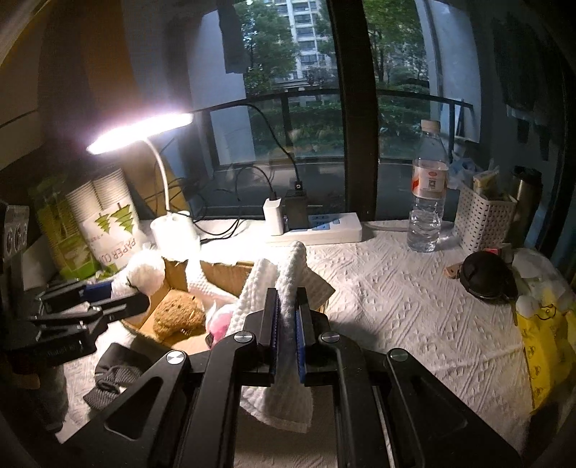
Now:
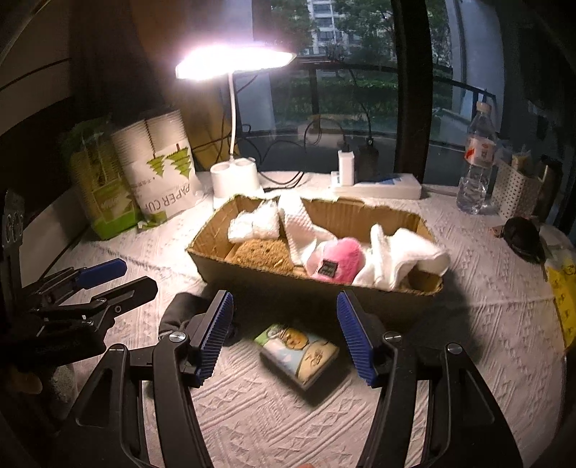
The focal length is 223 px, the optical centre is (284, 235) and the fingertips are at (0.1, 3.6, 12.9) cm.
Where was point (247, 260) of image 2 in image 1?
[165, 320]
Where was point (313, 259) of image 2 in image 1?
[208, 325]
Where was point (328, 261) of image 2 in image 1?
[210, 332]
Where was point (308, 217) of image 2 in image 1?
[206, 282]
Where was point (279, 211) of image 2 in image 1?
[186, 274]
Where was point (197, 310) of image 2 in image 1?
[123, 358]
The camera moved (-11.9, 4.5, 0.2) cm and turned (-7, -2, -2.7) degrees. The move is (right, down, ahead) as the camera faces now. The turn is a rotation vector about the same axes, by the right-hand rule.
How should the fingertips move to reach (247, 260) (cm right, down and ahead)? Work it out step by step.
In image 1: (165, 320)
Lens distortion: too large to triangulate
Depth by eye ~ 25.8 cm
Right of the camera = (x - centre x) * depth / focal length = (247 - 284) * 25.8 / 223 = -4.3 cm
Down from the camera = (y - centre y) * depth / focal length = (260 - 235) * 25.8 / 223 = 2.9 cm
Offset = (right, down, depth) - fingertips = (-4.3, 2.9, 25.8) - (0.1, 3.6, 12.9) = (-4.4, -0.7, 12.9) cm
Is that point where the fingertips would close? no
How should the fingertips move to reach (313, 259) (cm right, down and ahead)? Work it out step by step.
In image 1: (208, 325)
Lens distortion: too large to triangulate
Depth by eye ~ 26.0 cm
Right of the camera = (x - centre x) * depth / focal length = (313 - 284) * 26.0 / 223 = 3.4 cm
Down from the camera = (y - centre y) * depth / focal length = (259 - 235) * 26.0 / 223 = 2.8 cm
Offset = (right, down, depth) - fingertips = (3.4, 2.8, 26.0) - (0.1, 3.6, 12.9) = (3.3, -0.8, 13.1) cm
Is that point where the fingertips would close? no
